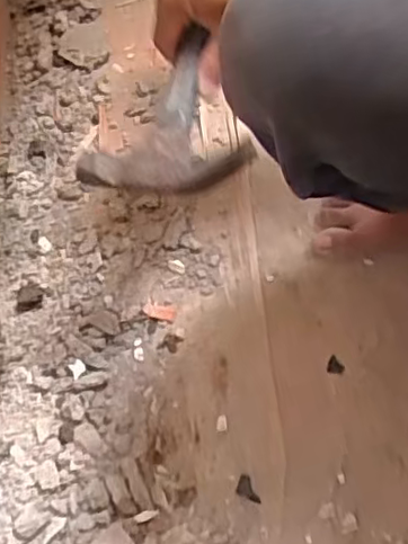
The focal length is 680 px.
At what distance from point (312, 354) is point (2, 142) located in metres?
0.39

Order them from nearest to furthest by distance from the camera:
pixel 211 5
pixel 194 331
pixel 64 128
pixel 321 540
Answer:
1. pixel 211 5
2. pixel 321 540
3. pixel 194 331
4. pixel 64 128

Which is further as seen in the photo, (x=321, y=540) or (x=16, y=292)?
(x=16, y=292)

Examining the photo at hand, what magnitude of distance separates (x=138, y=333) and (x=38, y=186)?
0.18m

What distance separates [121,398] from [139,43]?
15.29 inches

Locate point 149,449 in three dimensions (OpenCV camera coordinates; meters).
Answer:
(-0.044, 0.145, 0.607)

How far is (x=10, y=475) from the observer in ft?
1.96

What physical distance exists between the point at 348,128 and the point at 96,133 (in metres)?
0.45

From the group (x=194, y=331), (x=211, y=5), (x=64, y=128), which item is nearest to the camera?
(x=211, y=5)

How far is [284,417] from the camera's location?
0.61 m

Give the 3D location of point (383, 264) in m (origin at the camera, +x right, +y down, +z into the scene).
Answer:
(0.171, -0.008, 0.648)

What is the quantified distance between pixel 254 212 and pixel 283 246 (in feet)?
0.15

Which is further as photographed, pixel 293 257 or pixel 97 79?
pixel 97 79

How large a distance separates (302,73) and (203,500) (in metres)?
0.40

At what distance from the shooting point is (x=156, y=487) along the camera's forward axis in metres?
0.59

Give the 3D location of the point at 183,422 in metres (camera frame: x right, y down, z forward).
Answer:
(-0.016, 0.125, 0.613)

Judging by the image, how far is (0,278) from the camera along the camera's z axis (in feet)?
2.19

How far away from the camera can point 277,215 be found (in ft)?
2.22

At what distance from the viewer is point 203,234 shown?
668mm

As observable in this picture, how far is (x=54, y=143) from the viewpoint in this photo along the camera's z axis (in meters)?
0.71

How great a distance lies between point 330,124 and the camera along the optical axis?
12.39 inches

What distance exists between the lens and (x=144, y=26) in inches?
30.16

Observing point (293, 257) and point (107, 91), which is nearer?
point (293, 257)
